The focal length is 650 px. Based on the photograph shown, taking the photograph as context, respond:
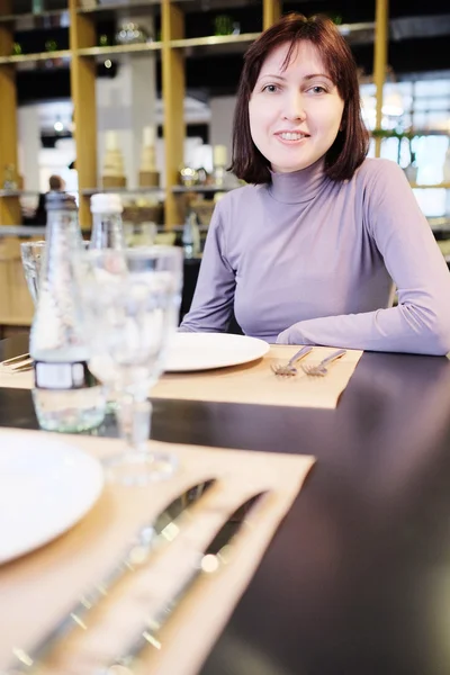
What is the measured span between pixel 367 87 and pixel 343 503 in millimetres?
3943

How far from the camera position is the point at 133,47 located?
416 centimetres

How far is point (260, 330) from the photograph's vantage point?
146cm

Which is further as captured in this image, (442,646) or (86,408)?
(86,408)

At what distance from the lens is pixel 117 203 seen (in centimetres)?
67

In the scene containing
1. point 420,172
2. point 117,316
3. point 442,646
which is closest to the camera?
point 442,646

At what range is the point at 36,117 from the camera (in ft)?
17.3

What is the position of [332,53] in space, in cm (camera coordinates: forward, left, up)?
(139, -23, 61)

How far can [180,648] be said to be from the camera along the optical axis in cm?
31

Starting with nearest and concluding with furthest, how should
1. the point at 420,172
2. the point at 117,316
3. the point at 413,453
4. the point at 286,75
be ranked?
the point at 117,316, the point at 413,453, the point at 286,75, the point at 420,172

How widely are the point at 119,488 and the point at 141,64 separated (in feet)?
15.0

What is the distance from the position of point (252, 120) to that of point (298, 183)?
19 centimetres

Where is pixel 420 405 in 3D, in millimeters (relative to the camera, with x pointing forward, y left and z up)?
(742, -224, -78)

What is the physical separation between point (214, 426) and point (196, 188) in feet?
11.9

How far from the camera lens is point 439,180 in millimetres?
3824

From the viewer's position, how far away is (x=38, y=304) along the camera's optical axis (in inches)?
27.4

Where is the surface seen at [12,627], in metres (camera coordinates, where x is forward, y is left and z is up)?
(0.32, 0.11, -0.15)

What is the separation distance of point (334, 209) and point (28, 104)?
4418mm

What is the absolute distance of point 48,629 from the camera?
12.7 inches

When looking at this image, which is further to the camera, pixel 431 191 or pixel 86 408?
pixel 431 191

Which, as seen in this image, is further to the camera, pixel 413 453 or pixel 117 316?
pixel 413 453

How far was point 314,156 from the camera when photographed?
145 cm

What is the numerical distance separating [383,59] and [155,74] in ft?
5.61
